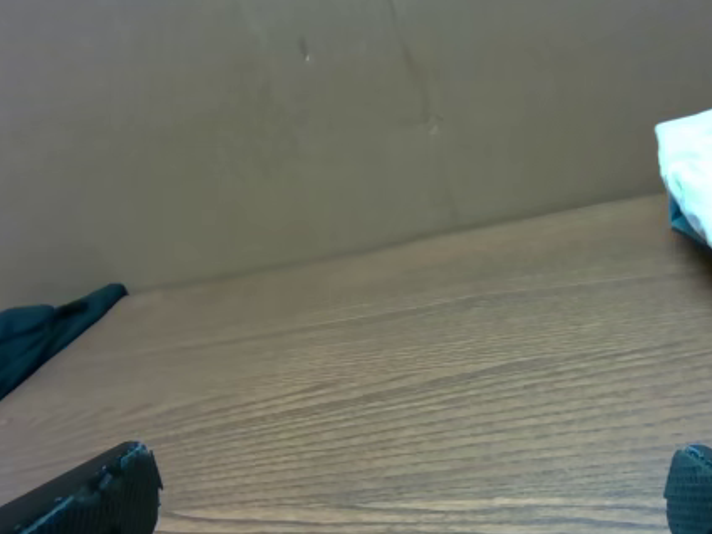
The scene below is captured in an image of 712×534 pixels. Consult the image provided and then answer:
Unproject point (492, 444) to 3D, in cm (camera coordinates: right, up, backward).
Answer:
(8.6, -11.1, -33.1)

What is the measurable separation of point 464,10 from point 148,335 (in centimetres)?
50.4

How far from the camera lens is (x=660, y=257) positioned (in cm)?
44.2

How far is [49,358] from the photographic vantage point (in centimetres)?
71.2

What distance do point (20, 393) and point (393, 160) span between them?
493 mm

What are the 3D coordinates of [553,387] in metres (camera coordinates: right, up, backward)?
(0.134, -0.081, -0.355)

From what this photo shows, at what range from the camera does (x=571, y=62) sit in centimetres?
50.8

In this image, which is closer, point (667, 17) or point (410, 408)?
point (410, 408)

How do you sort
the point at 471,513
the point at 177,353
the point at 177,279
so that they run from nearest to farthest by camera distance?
the point at 471,513, the point at 177,353, the point at 177,279

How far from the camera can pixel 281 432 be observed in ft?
1.371

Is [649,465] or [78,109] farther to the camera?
[78,109]

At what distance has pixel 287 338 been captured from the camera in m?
0.547

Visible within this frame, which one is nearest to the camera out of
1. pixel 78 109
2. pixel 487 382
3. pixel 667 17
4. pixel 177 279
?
pixel 487 382

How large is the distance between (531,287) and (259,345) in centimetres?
27.2

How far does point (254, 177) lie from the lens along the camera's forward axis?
2.167 feet

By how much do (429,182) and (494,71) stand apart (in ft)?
0.456

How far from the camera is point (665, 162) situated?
0.408 meters

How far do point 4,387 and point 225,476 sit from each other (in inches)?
16.08

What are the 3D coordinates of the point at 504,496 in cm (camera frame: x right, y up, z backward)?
(8.3, -12.8, -29.5)

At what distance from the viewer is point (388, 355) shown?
18.00 inches

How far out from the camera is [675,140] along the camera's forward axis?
1.343 ft

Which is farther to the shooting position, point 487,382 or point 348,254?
point 348,254

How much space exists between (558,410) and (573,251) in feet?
0.707
